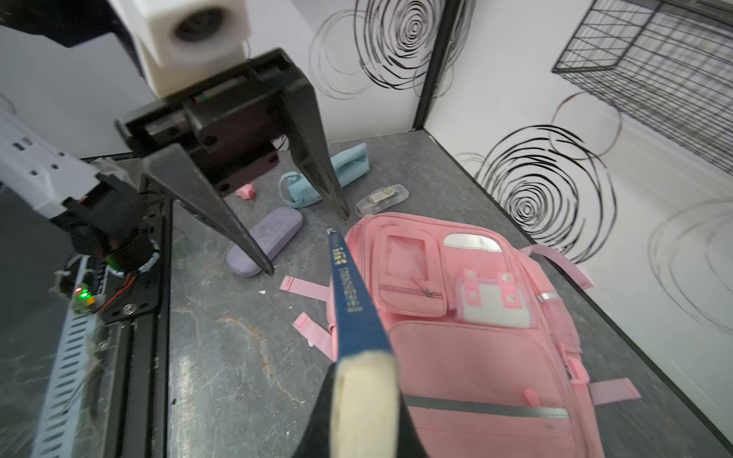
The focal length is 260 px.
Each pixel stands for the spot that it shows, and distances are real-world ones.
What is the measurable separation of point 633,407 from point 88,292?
2.774 feet

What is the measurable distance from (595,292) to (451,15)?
0.700 metres

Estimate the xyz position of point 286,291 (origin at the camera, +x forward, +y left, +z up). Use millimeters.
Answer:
(438, 123, -103)

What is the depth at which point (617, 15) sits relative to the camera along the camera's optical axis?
38.1 cm

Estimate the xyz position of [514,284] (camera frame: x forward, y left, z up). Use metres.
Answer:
(0.408, -0.249, -0.085)

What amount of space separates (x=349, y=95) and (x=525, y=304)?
0.636 meters

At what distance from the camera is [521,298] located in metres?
0.397

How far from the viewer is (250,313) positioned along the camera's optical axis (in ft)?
1.344

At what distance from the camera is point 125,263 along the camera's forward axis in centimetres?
39.3

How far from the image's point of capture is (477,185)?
2.319ft

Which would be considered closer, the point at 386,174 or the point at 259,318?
the point at 259,318

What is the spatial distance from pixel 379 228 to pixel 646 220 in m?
0.454

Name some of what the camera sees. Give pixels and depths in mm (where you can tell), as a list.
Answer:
- student bag (475, 357): 334 mm
- teal pouch (341, 170)
- lilac case (263, 241)
- clear plastic case (383, 199)

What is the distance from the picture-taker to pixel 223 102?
140 mm

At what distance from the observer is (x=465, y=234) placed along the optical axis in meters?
0.475

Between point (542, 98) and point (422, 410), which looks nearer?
point (422, 410)

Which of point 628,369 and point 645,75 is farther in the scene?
point 628,369

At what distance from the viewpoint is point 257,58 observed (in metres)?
0.151
